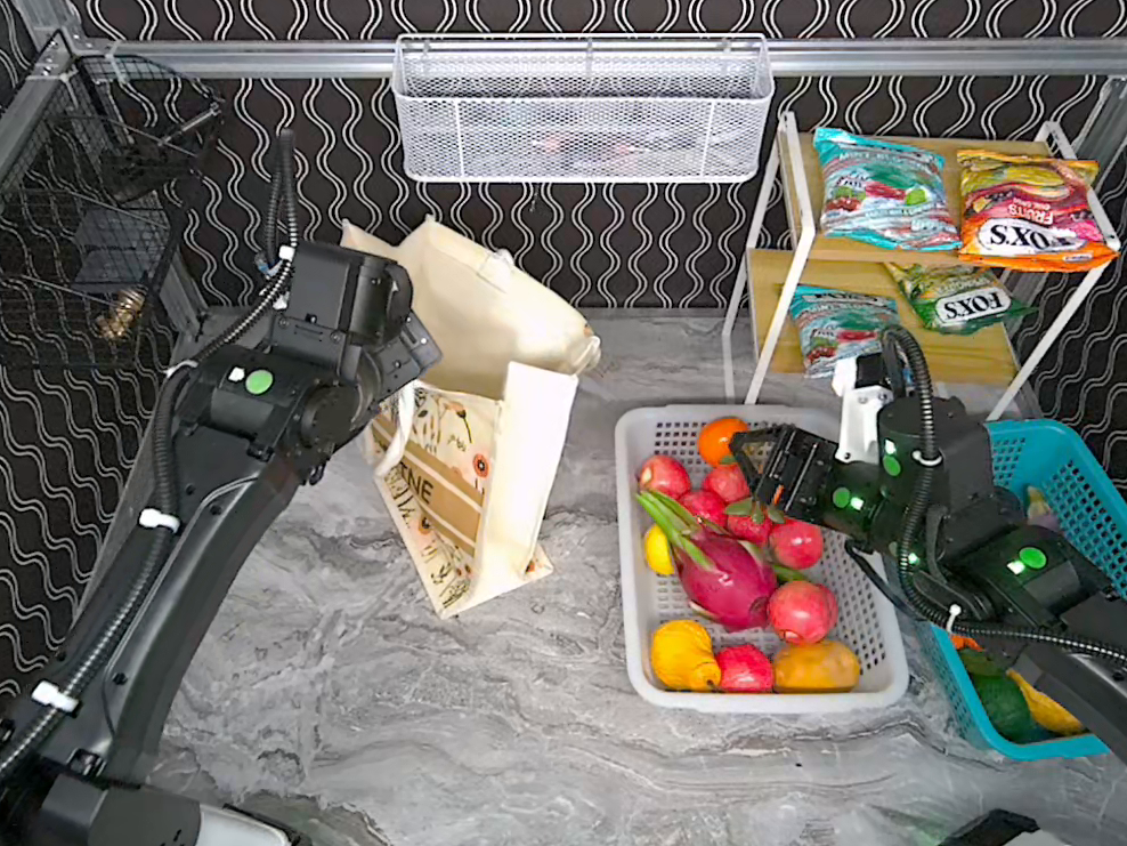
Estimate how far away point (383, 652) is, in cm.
91.8
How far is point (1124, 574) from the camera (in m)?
0.897
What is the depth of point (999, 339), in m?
0.988
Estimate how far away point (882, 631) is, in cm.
83.1
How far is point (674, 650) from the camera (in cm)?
85.3
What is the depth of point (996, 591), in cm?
51.8
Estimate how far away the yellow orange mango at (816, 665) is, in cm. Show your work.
Real span ≈ 8.4 cm
Opposite edges: (772, 665), (859, 665)
Span in the image = 859 − 772 = 87 px
Focal length ≈ 850 px
Distance = focal length × real span ÷ span in the image = 850 × 8.4 ÷ 87 = 82.1 cm
